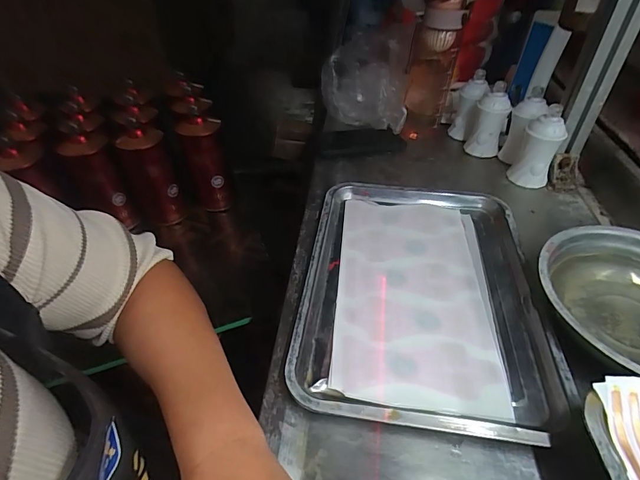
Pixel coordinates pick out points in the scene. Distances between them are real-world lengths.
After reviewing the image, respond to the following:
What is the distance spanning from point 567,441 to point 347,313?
216 millimetres

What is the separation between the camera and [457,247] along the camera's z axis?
481 millimetres

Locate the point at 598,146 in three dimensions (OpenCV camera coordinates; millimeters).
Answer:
(464, -156, 622)

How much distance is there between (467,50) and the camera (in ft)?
2.870

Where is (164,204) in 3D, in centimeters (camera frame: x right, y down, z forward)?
(-31.4, -7.2, 75.4)

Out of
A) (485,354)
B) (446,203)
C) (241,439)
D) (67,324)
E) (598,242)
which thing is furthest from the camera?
(446,203)

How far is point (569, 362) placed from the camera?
345 millimetres

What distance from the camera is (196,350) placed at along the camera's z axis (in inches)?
10.64

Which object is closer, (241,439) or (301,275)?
(241,439)

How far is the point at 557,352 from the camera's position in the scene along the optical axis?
35.7cm

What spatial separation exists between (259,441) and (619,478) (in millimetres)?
229

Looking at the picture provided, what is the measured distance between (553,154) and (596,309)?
263mm

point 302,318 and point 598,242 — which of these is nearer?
point 302,318

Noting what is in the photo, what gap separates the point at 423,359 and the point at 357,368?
0.067 metres

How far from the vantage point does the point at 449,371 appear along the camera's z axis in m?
0.357

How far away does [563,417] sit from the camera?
0.315 m

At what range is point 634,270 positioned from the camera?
42.5 centimetres

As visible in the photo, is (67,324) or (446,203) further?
(446,203)

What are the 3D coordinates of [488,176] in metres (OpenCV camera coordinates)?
(0.284, -0.108, 0.630)

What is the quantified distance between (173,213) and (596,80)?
74.5 cm

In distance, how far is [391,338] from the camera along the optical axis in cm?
38.5

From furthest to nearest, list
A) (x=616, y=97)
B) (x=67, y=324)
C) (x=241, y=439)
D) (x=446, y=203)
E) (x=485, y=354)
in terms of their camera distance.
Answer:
1. (x=616, y=97)
2. (x=446, y=203)
3. (x=485, y=354)
4. (x=67, y=324)
5. (x=241, y=439)

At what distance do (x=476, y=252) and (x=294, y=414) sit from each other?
31.0 cm
